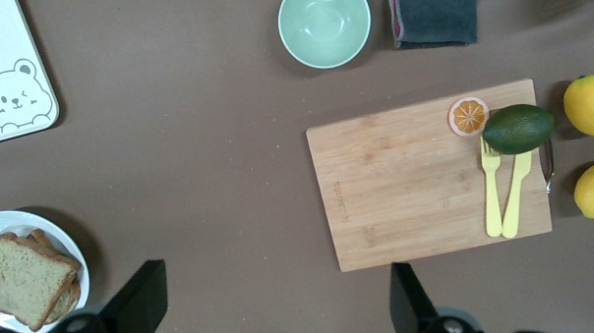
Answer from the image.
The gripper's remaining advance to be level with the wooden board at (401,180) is 40.1 centimeters.
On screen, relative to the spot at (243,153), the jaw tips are lower.
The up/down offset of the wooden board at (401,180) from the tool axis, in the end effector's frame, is 5.8 centimeters down.
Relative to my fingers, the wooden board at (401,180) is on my right.
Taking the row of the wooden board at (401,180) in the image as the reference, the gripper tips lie below it.
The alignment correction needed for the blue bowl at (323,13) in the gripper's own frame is 3.6 centimeters right and 18.3 centimeters up.
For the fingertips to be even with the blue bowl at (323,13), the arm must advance 38.7 centimeters.
